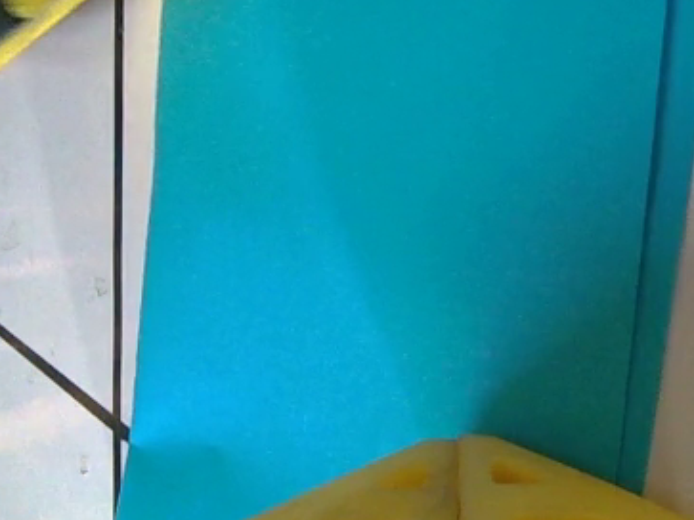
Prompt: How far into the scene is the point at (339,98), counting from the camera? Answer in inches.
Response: 4.2 in

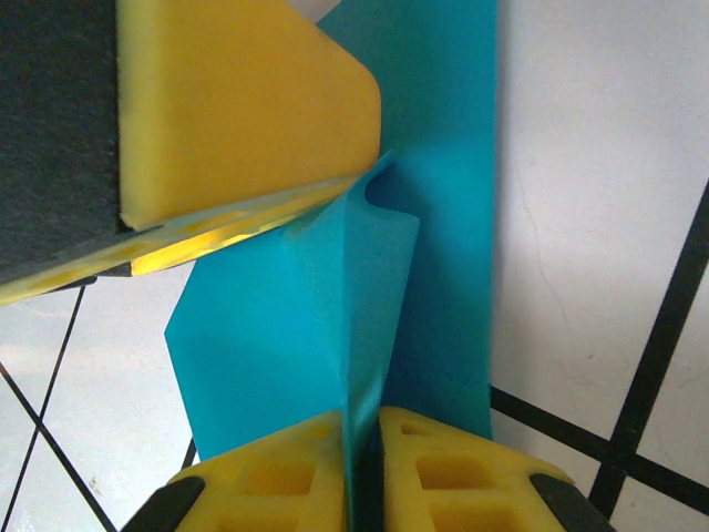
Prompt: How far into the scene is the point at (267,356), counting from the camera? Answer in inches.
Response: 4.7 in

